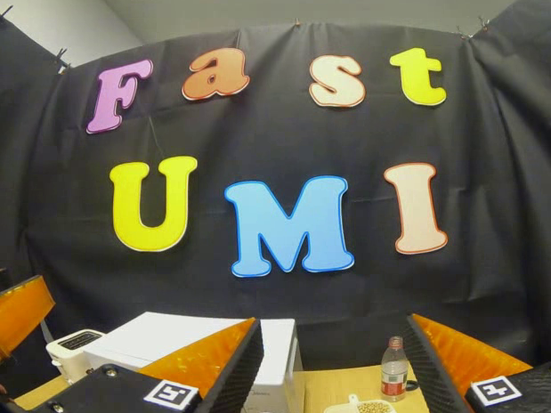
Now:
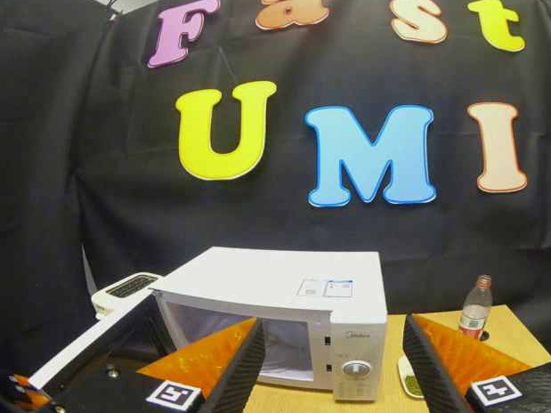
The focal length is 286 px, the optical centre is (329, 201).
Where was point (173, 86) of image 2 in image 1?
[108, 154]
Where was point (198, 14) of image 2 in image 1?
[132, 79]
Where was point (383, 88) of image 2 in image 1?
[299, 159]
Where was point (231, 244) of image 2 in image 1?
[164, 310]
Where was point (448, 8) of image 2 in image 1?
[369, 65]
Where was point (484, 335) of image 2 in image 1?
[413, 387]
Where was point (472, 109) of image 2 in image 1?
[388, 172]
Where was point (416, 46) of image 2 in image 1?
[332, 112]
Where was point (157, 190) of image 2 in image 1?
[98, 255]
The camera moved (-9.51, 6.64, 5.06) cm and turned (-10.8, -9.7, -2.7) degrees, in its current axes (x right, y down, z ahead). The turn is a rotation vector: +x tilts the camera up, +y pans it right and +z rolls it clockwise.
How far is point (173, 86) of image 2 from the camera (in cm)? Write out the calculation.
Match in image 1: (108, 154)
Lens distortion: too large to triangulate
Depth ≈ 73.6 cm
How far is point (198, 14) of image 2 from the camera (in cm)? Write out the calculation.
Match in image 1: (132, 79)
Lens distortion: too large to triangulate
Depth ≈ 70.6 cm
